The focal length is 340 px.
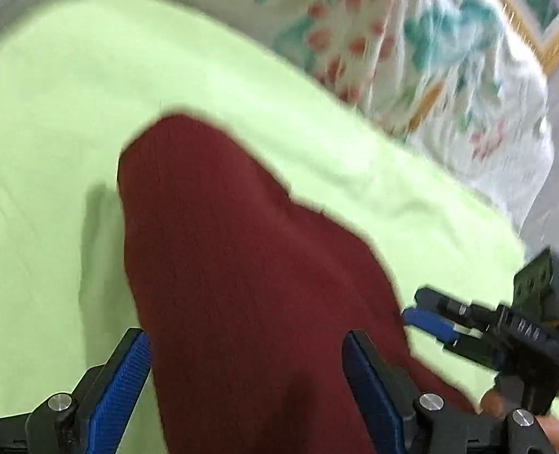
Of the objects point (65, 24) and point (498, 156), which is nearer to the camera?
point (65, 24)

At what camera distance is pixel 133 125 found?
27.4 cm

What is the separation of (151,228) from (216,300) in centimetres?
5.7

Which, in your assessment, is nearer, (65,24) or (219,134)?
(219,134)

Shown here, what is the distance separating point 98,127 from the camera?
249 mm

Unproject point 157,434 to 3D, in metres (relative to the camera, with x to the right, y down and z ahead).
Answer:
(-0.065, 0.115, 0.152)

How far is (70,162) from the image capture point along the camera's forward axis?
215 millimetres

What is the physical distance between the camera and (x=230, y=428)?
0.11m

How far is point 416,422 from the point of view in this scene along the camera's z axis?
65mm

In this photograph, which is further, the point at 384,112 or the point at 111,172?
the point at 384,112

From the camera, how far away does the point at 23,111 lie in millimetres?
208

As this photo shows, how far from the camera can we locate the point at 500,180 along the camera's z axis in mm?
810

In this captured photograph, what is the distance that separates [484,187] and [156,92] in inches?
33.65

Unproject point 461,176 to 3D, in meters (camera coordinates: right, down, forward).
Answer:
(0.467, -0.131, 0.766)

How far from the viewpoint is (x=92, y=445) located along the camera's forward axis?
0.05 m

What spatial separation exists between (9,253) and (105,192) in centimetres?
8.6

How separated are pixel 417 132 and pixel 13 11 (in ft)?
2.34
